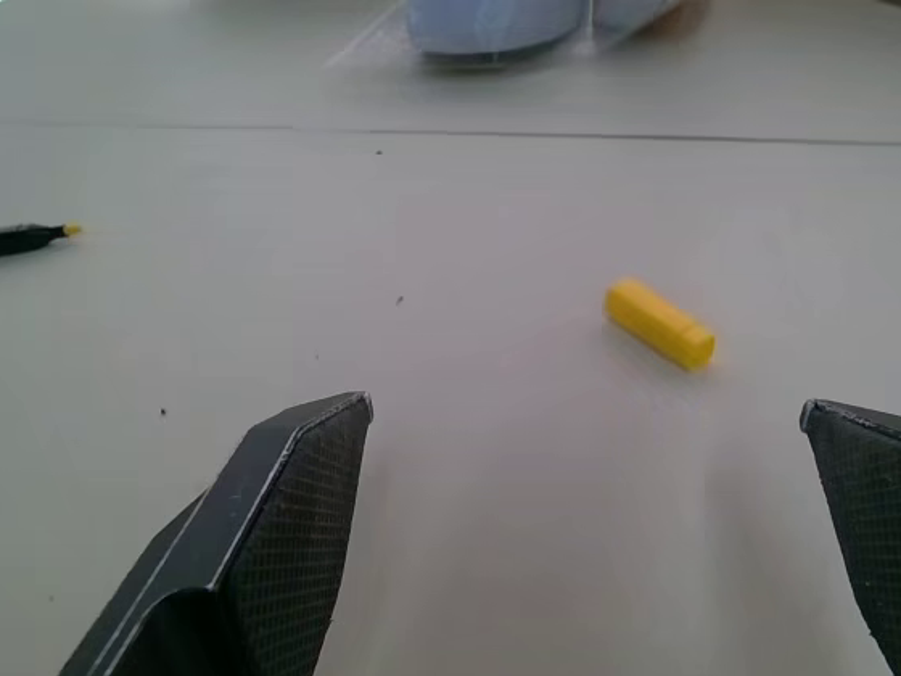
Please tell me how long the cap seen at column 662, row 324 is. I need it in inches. 1.4 inches.
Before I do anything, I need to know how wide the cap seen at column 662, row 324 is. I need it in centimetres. 1.3 centimetres.
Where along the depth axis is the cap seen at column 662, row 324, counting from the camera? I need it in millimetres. 170 millimetres.
